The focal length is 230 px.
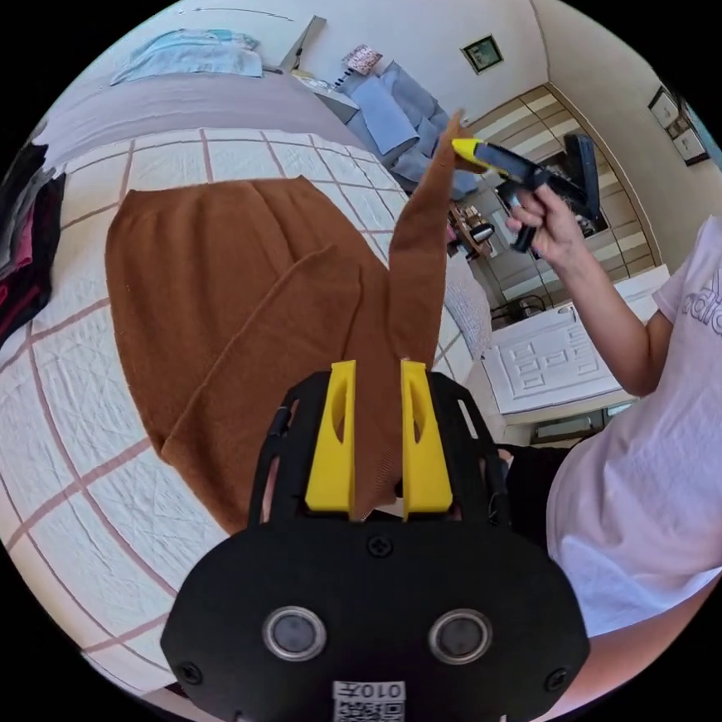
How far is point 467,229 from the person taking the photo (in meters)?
2.127

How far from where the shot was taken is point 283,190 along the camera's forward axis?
43.0 cm

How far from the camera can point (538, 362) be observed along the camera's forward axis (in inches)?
77.00

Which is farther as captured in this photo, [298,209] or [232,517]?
[298,209]

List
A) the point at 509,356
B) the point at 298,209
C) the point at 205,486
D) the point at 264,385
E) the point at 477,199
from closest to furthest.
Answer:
the point at 205,486 → the point at 264,385 → the point at 298,209 → the point at 509,356 → the point at 477,199

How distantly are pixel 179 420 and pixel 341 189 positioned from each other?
696 millimetres

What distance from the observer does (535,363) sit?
1981mm

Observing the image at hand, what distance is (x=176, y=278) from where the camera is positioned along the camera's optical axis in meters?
0.257

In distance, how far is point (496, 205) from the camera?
2.986m

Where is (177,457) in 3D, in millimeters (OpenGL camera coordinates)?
(-201, -103, -195)

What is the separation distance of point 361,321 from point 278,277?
0.173 metres

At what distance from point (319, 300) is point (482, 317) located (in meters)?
0.620

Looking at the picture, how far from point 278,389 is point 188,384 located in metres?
0.121

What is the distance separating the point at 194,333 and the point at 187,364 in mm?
42

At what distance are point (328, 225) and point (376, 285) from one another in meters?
0.178

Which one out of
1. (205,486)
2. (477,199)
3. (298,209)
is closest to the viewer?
(205,486)

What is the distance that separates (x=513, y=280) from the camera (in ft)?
11.095

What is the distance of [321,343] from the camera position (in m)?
0.374

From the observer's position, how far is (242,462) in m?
0.253

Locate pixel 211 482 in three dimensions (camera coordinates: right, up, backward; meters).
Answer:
(-0.174, -0.137, -0.216)

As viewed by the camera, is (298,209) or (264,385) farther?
(298,209)

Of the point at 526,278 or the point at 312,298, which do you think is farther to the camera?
the point at 526,278

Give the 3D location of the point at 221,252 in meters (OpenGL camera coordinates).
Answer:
(-0.219, 0.170, -0.307)
